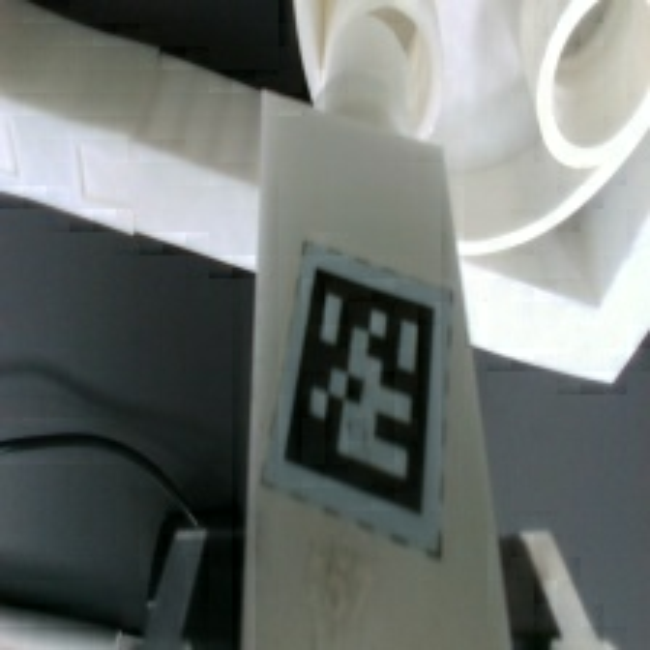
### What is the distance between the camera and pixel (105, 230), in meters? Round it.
0.19 m

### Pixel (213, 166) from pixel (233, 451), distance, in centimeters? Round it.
13 cm

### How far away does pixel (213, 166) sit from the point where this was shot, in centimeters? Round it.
14 cm

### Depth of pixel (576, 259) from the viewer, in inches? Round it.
6 in

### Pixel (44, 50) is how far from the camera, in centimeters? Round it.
14 cm

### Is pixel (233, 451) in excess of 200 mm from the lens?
Yes

